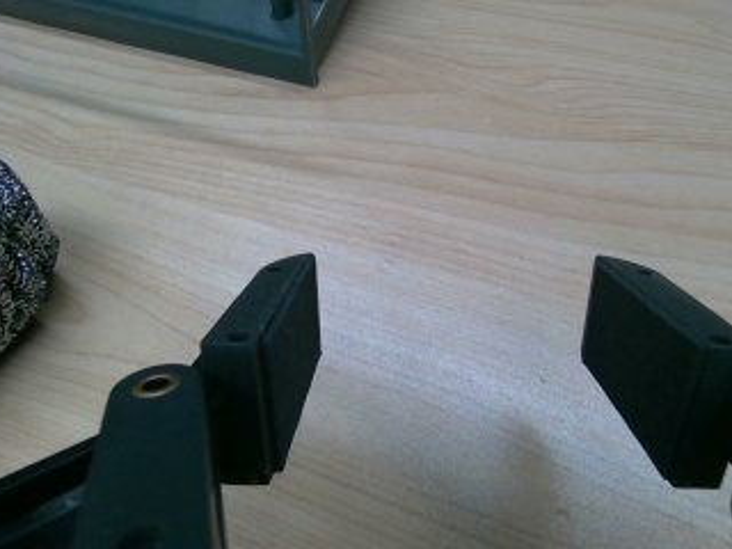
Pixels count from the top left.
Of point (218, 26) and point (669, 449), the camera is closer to point (669, 449).
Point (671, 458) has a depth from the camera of 7.0 cm.
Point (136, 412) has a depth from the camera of 6.3 cm.
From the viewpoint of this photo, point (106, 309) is 14.6 cm away.
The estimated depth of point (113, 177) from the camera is 17.7 cm.
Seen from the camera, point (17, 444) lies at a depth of 12.5 cm.
